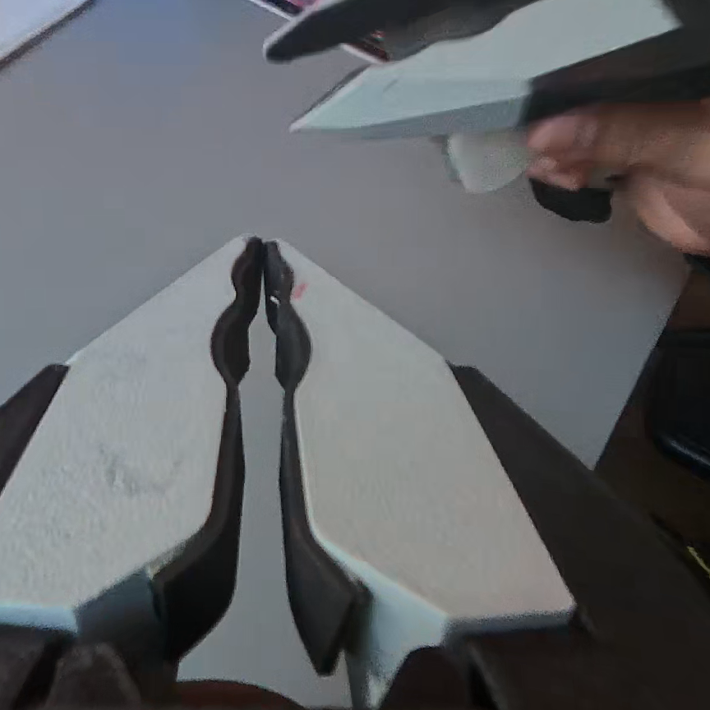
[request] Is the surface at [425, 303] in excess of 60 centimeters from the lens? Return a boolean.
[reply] false
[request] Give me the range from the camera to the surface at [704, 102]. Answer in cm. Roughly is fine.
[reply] approximately 21 centimeters
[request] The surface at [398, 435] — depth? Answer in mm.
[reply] approximately 87 millimeters
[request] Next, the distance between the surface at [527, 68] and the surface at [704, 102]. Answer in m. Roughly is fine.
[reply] approximately 0.07 meters
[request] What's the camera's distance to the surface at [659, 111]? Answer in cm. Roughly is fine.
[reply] approximately 21 centimeters
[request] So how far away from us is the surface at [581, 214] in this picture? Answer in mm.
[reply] approximately 281 millimeters
